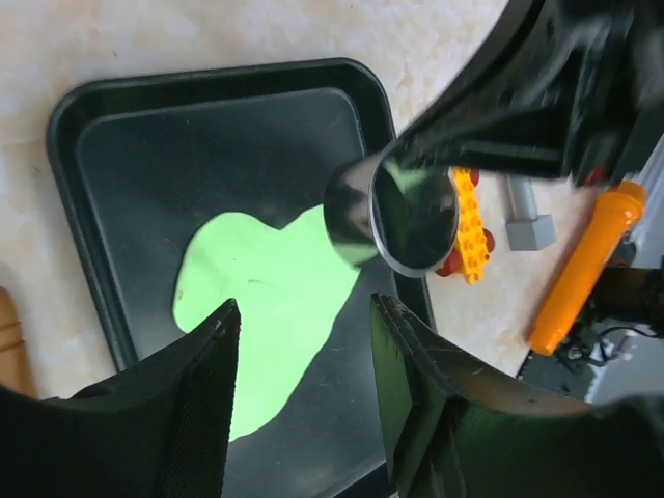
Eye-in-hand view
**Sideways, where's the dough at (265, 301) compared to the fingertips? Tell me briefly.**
3.4 cm to the left.

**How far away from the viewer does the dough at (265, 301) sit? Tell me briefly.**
It's about 32.3 cm away.

